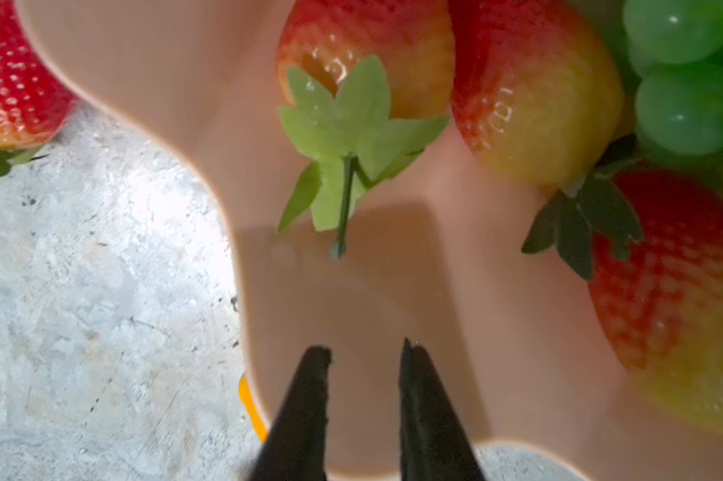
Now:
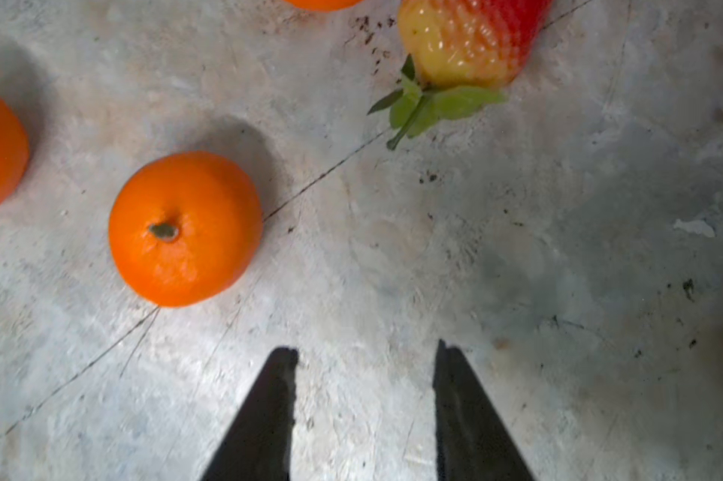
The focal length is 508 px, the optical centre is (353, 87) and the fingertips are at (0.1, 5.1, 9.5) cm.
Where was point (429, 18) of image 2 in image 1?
out of view
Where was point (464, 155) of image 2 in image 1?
[56, 183]
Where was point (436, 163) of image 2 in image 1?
[34, 190]
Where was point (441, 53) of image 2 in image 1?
out of view
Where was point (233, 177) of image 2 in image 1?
out of view
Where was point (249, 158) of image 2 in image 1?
out of view
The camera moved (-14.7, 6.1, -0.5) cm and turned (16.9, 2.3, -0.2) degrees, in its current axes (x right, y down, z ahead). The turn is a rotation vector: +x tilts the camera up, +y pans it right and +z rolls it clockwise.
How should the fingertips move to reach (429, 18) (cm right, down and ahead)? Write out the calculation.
Match in image 1: out of view, so can't triangulate
Depth ≈ 14.0 cm
Right of the camera = (x - centre x) × depth / focal length = (429 - 353) × 14.0 / 508 = 2.1 cm
Down from the camera = (y - centre y) × depth / focal length = (18 - 87) × 14.0 / 508 = -1.9 cm
From the fingertips = (right, down, depth) - fingertips = (2.1, -1.9, 14.0) - (0.1, 5.1, 9.5) = (2.0, -7.0, 4.5) cm
Between the fingers? no
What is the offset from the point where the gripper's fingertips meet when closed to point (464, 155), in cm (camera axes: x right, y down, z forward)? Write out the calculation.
Match in image 1: (56, 183)
Lens distortion: small
Corrected for the turn = (56, 183) rotated by (-16.9, -2.3, 0.2) degrees = (-8, 356)
Shift in x = -8 - 464 = -472 px
Pixels from centre = -8 - 353 = -361 px
Depth = (focal length × move right - pixels from centre × move ahead) / shift = (508 × (-14.7) - (-361) × (-0.5)) / (-472) = (-7467.6 - 180.5) / (-472) = -7648.1 / (-472) = 16.2 cm
Right of the camera ≈ 3.5 cm
Down from the camera ≈ 2.0 cm
From the fingertips = (right, down, depth) - fingertips = (3.5, 2.0, 16.2) - (0.1, 5.1, 9.5) = (3.4, -3.1, 6.7) cm
Between the fingers? no
